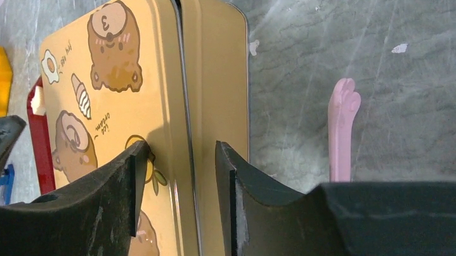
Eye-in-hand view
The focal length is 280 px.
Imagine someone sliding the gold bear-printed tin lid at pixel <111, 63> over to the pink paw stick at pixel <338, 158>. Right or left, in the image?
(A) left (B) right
(B) right
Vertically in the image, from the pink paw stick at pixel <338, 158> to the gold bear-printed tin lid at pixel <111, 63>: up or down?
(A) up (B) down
(A) up
